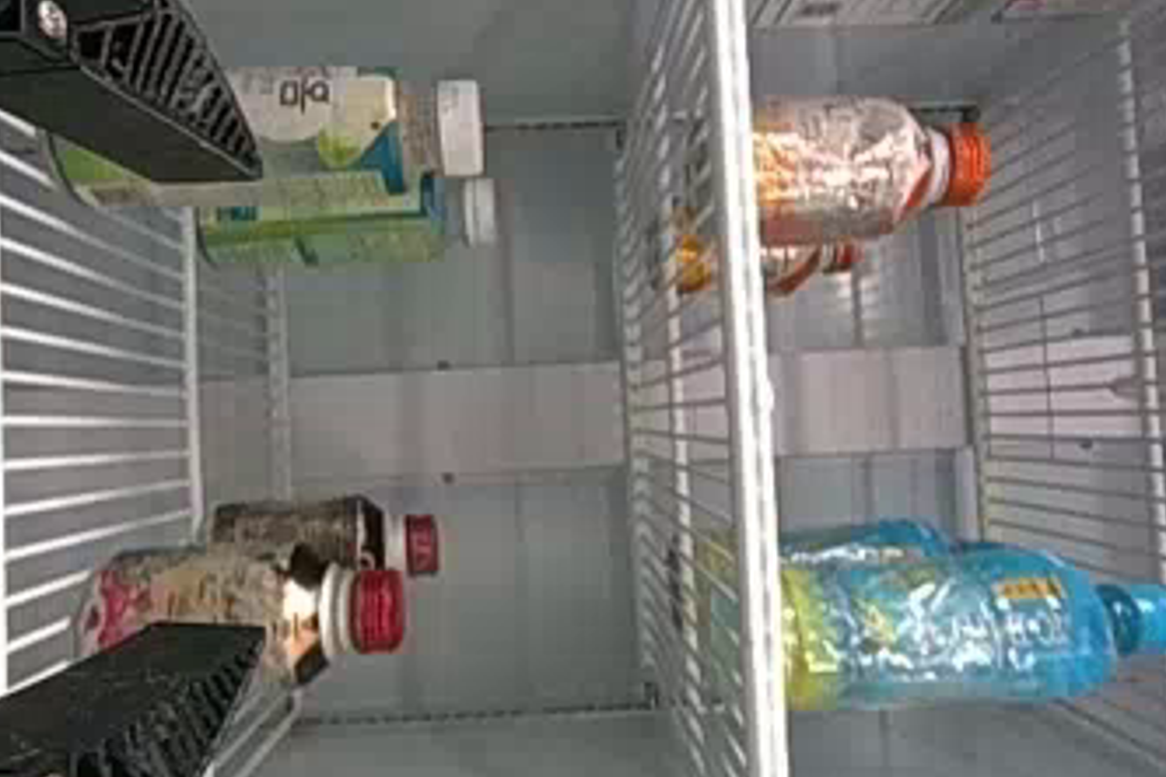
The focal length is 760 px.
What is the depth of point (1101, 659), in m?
0.33
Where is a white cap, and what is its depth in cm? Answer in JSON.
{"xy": [460, 96], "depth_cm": 32.3}
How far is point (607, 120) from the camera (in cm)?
59.8
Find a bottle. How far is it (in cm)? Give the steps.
Location: (856, 166)
Opposite edges: (868, 100), (877, 237)
Size in pixels = √((877 - 868)² + (237 - 100)²) = 137 px
Real size ≈ 6.1 cm
Depth = focal length · real size / size in pixels = 760 · 6.1 / 137 = 33.8 cm
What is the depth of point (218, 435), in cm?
59.8
